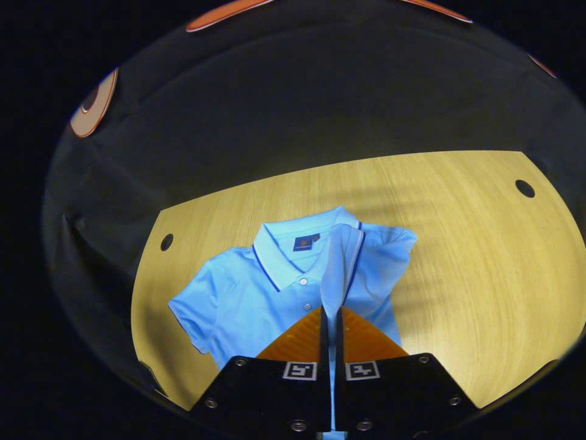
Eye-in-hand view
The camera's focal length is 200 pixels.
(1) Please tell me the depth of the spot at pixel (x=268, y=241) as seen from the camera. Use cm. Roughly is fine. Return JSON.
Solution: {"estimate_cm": 30}
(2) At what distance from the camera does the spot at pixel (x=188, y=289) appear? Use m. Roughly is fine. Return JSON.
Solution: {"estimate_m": 0.31}
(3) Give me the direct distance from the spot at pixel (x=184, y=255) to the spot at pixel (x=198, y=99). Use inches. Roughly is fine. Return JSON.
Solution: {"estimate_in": 13}
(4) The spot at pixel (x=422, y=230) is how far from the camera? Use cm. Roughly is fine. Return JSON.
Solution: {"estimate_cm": 23}
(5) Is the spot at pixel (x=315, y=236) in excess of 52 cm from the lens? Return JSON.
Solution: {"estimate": false}
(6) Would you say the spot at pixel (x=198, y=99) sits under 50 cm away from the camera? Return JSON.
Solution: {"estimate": true}
